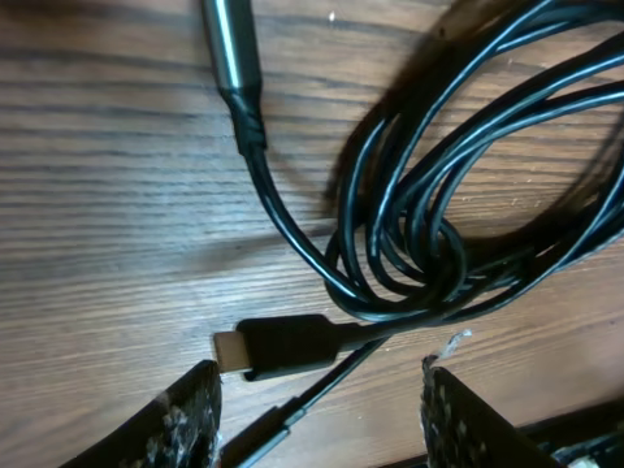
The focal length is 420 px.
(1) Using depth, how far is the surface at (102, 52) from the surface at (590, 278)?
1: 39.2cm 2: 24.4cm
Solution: 2: 24.4cm
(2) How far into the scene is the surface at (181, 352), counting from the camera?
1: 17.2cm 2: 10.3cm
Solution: 1: 17.2cm
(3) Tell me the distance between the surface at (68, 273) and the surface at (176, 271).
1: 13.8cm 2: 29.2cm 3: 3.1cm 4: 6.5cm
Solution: 3: 3.1cm
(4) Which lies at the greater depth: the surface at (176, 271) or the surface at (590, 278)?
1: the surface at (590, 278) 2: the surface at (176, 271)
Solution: 1: the surface at (590, 278)
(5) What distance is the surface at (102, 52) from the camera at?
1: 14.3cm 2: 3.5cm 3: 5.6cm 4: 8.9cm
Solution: 4: 8.9cm
